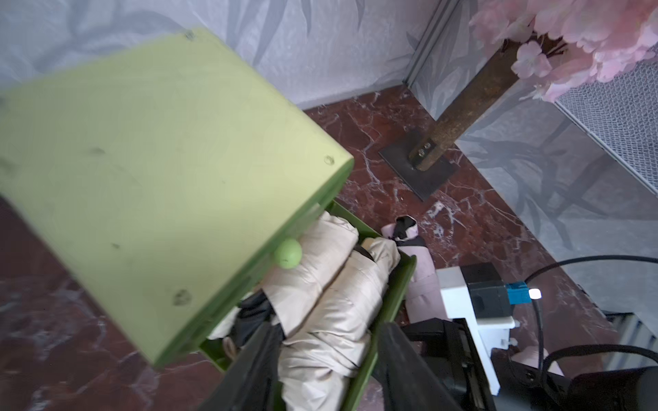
depth from camera for pixel (589, 254)
(a) 51.1 centimeters (b) 33.9 centimeters
(a) 51.1 centimeters
what's the gap in depth from the cream umbrella at (321, 321) to pixel (507, 188)
(a) 38.6 centimeters (b) 72.4 centimeters
(a) 38.6 centimeters
How far away does pixel (567, 336) sit from the point where this was shot?
(a) 29.0 centimeters (b) 42.7 centimeters
(b) 42.7 centimeters
Distance of pixel (104, 239) from the lens?
(a) 4.6 centimeters (b) 13.0 centimeters (c) 7.7 centimeters
(b) 13.0 centimeters
Which is more close to camera, pixel (264, 26) or pixel (476, 390)?
(a) pixel (264, 26) (b) pixel (476, 390)
(b) pixel (476, 390)
What's the z-distance of pixel (456, 197) from the camera?
(a) 94.8 centimeters (b) 52.0 centimeters
(b) 52.0 centimeters
